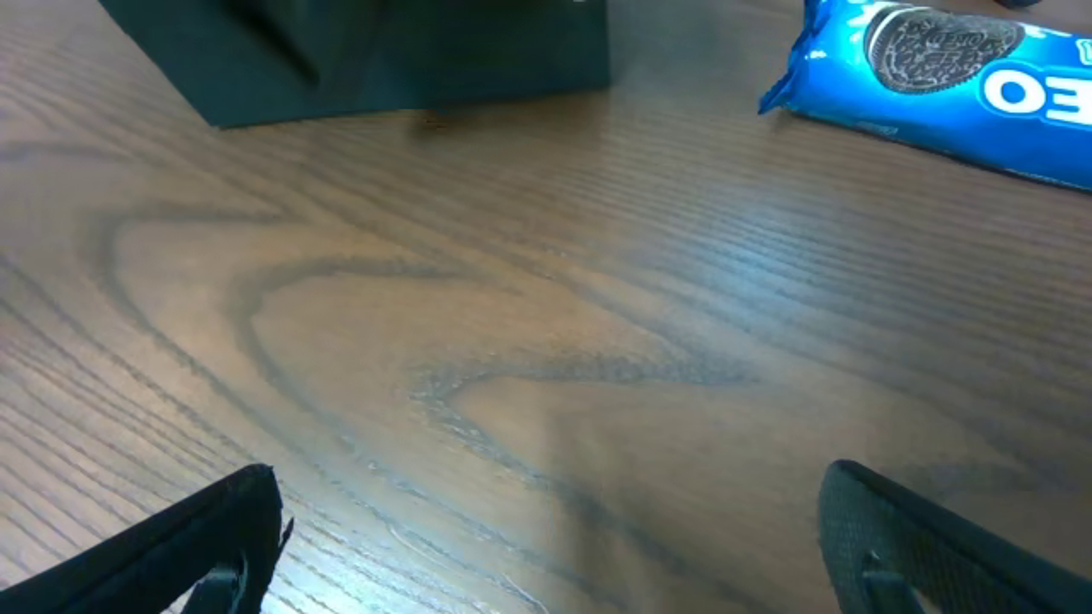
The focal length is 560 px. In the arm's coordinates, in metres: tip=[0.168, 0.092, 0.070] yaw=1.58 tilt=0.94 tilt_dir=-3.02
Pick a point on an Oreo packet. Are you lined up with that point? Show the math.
Oreo packet: at (964, 84)
Spot straight below the gripper: (582, 552)
Gap right in the picture ≈ 0.136 m
Gap up in the picture ≈ 0.140 m
Picture right, in the arm's axes = (cos(yaw), sin(yaw)) = (cos(1.58), sin(1.58)) = (-0.009, 1.000)
Picture up, in the arm's axes = (-sin(yaw), cos(yaw)) = (-1.000, -0.009)
Move = gap right * picture right + gap up * picture up = 0.136 * (-0.009, 1.000) + 0.140 * (-1.000, -0.009) = (-0.141, 0.135) m
Goal = tip + move = (0.168, 0.092) + (-0.141, 0.135) = (0.027, 0.227) m
Length of the move = sqrt((-0.141)^2 + 0.135^2) = 0.195 m
Lined up (within 0.02 m)? 0.195 >= 0.02, so no
